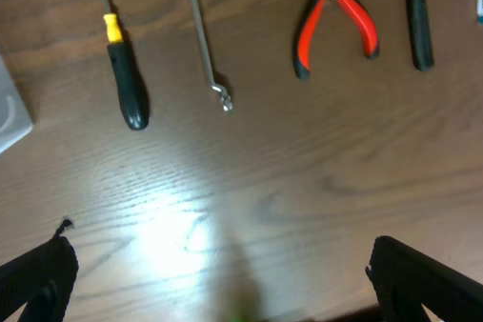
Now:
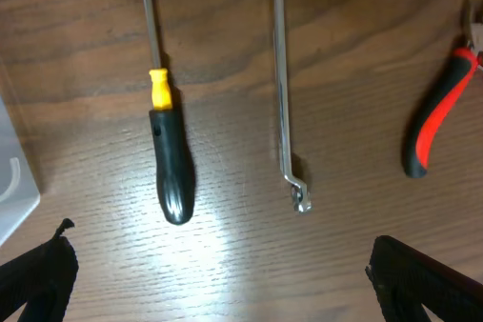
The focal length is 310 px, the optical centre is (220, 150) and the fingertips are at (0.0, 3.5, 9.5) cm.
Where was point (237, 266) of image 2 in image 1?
[190, 167]
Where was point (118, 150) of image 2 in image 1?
[89, 82]
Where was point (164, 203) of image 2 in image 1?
[126, 115]
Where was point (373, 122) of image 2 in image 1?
[268, 42]
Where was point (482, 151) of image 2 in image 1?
[348, 56]
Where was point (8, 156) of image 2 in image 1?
[4, 95]
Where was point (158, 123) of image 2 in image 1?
[114, 52]
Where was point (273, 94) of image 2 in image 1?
[194, 27]
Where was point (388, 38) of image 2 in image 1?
out of view
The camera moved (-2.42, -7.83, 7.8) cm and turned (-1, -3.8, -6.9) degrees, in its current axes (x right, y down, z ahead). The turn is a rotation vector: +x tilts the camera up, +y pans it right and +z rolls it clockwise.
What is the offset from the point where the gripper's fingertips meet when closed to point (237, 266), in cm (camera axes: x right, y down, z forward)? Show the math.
Same point in image 1: (190, 167)
Lens distortion: small
Without the rotation = (190, 167) rotated by (1, 3.8, 6.9) degrees = (209, 159)
Disparity in y = 159 - 266 = -107 px
Pixels from centre = 159 - 150 = 9 px
Depth = (focal length × move down - pixels from centre × move ahead) / disparity = (310 × (-7.83) - 9 × 7.8) / (-107) = (-2427.3 - 70.2) / (-107) = -2497.5 / (-107) = 23.3 cm
Right of the camera = (x - centre x) × depth / focal length = (237 - 220) × 23.3 / 310 = 1.3 cm
Down from the camera = (y - centre y) × depth / focal length = (266 - 150) × 23.3 / 310 = 8.7 cm
Offset = (right, down, depth) - fingertips = (1.3, 8.7, 23.3) - (0.0, 3.5, 9.5) = (1.3, 5.2, 13.8) cm
Between the fingers? no
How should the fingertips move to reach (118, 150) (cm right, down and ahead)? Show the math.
Same point in image 1: (89, 82)
Lens distortion: small
Without the rotation = (89, 82) rotated by (1, 3.8, 6.9) degrees = (121, 64)
Disparity in y = 64 - 150 = -86 px
Pixels from centre = 64 - 150 = -86 px
Depth = (focal length × move down - pixels from centre × move ahead) / disparity = (310 × (-7.83) - (-86) × 7.8) / (-86) = (-2427.3 - (-670.8)) / (-86) = -1756.5 / (-86) = 20.4 cm
Right of the camera = (x - centre x) × depth / focal length = (118 - 220) × 20.4 / 310 = -6.7 cm
Down from the camera = (y - centre y) × depth / focal length = (150 - 150) × 20.4 / 310 = 0.0 cm
Offset = (right, down, depth) - fingertips = (-6.7, 0.0, 20.4) - (0.0, 3.5, 9.5) = (-6.7, -3.5, 10.9) cm
Between the fingers? no
